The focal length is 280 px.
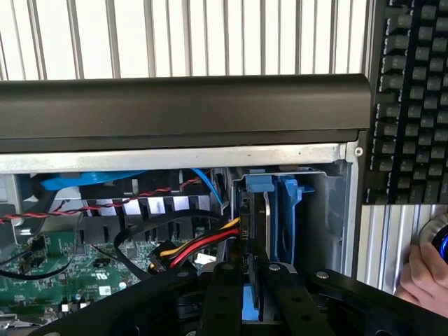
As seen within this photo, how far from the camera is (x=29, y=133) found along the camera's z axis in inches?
5.58

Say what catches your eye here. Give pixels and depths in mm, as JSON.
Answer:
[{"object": "slatted desk", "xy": [210, 35], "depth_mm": 303}, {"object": "disk", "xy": [263, 226], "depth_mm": 180}, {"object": "case", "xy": [176, 158], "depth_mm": 149}]

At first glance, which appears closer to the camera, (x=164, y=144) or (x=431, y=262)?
(x=164, y=144)

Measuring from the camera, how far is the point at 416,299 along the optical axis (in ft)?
1.144

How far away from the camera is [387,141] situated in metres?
0.293

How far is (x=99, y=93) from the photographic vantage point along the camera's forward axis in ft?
0.465

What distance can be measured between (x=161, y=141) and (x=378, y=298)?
0.382 ft

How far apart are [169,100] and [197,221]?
0.127 meters

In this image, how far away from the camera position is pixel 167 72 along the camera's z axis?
0.307m

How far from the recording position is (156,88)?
14.4cm

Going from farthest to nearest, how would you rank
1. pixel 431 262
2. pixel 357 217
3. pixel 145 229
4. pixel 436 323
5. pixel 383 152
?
pixel 431 262 > pixel 383 152 > pixel 145 229 > pixel 357 217 > pixel 436 323

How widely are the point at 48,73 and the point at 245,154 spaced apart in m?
0.271

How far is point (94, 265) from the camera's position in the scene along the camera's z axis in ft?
1.013

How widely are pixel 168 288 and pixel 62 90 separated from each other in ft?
0.377

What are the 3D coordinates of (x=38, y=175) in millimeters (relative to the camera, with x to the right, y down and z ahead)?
(-117, 3, 172)

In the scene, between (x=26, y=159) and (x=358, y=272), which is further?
(x=358, y=272)

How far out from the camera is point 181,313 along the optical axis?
9.8 centimetres

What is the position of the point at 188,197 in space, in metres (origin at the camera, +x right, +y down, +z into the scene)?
(-0.029, 0.022, 0.226)
